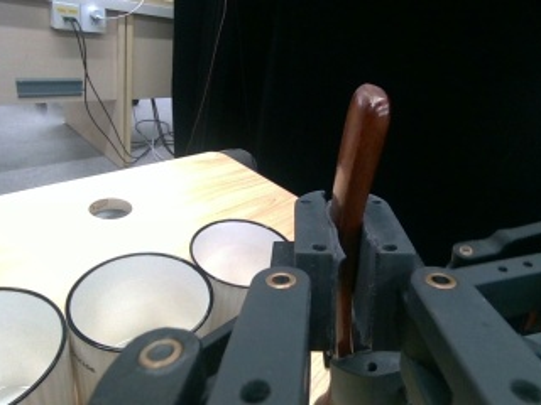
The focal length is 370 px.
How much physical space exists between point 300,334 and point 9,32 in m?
1.553

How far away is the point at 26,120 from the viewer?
1.955 metres

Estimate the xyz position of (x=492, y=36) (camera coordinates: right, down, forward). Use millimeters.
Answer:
(607, -456, 949)

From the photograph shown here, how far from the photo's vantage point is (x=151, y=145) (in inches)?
75.87

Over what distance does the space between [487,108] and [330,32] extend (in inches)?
24.17

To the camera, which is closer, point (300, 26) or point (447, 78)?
point (447, 78)

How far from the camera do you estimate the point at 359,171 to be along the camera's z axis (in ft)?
0.268

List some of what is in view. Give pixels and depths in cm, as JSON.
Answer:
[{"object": "brown wooden spoon", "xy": [359, 169], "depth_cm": 8.2}]

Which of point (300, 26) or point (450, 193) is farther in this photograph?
point (300, 26)

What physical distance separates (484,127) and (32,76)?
1504 millimetres

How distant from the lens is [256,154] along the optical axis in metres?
1.749

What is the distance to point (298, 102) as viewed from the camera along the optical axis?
1.490m

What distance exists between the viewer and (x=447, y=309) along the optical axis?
0.059 meters

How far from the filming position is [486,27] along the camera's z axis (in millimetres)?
955

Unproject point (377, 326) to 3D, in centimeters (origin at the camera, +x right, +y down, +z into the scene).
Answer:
(2.4, 2.8, 8.0)

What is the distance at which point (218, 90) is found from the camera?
1.496 m

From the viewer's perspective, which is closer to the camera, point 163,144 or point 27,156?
point 27,156

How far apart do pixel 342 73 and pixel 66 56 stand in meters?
0.999
